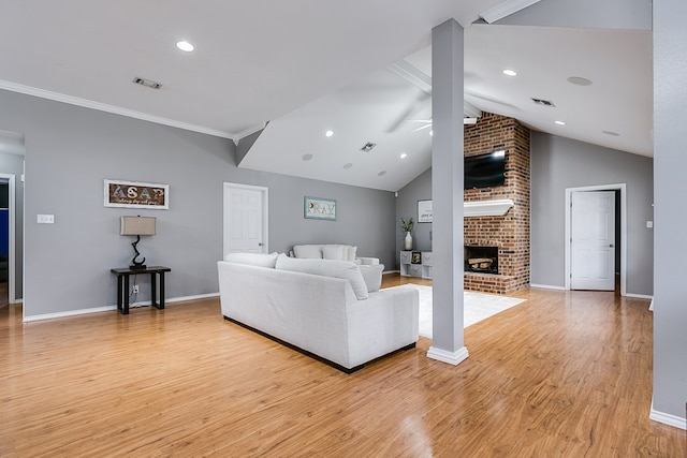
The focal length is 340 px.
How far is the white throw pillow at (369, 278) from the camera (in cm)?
304.8
